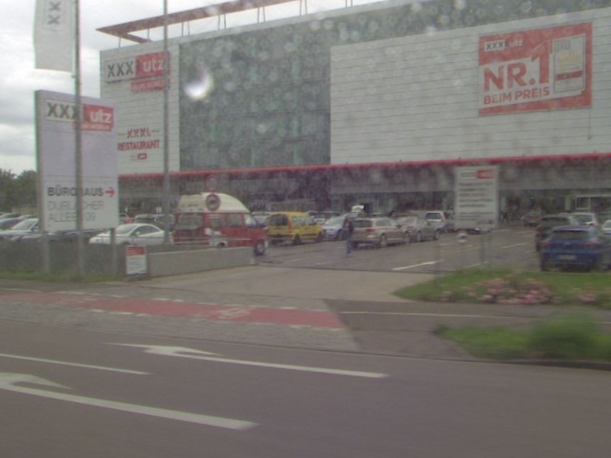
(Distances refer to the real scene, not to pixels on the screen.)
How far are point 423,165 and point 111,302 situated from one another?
194ft

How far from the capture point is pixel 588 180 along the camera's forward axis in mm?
68549

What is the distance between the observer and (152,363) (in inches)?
350

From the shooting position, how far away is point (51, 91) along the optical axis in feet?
71.7

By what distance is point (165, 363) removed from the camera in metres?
8.93

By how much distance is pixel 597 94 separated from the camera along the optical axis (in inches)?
2675

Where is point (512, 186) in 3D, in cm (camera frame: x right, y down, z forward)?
(2181, -427, 7250)

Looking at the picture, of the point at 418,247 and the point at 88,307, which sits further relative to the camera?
the point at 418,247

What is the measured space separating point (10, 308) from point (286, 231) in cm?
2315

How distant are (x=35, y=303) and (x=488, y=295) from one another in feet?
33.2

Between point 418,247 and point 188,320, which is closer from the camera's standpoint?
point 188,320

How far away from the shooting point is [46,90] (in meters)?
21.7

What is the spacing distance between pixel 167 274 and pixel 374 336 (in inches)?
478

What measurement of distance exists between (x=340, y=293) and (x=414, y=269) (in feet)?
21.9

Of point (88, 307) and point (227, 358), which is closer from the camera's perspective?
point (227, 358)

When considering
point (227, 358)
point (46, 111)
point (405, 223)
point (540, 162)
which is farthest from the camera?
point (540, 162)

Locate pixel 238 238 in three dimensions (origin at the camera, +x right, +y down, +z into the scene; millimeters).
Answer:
(-2479, 366, 25803)

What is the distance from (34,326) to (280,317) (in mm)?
4490

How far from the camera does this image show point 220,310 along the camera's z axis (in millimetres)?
14397

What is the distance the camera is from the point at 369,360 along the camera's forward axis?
9132 millimetres

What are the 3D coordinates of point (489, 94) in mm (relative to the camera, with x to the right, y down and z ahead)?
(19648, -13812, 73549)

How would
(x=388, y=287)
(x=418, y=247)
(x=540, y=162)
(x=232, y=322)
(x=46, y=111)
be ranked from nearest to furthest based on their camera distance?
(x=232, y=322)
(x=388, y=287)
(x=46, y=111)
(x=418, y=247)
(x=540, y=162)

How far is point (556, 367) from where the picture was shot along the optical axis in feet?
27.5
